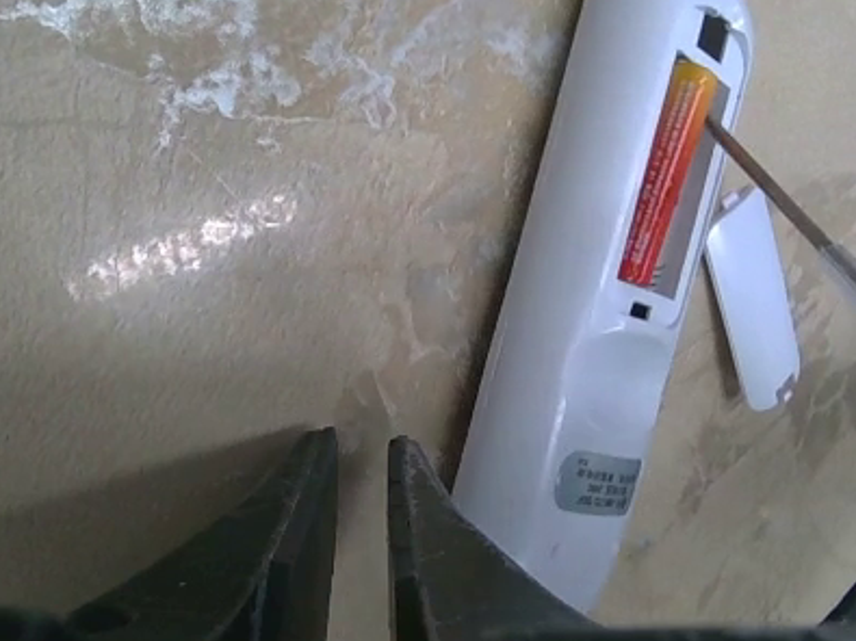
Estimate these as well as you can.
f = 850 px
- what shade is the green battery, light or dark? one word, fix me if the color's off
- Orange
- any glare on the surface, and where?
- Yes, a bright streak on the left
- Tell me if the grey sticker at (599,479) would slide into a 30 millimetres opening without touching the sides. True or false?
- True.
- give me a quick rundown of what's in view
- A white remote control lies face down on a worn tan surface with its battery bay open and an orange-red battery inside. A thin metal tool reaches in from the right with its tip at the bay, and the white cover lies beside the remote. Two dark gripper jaws are at the bottom of the frame.
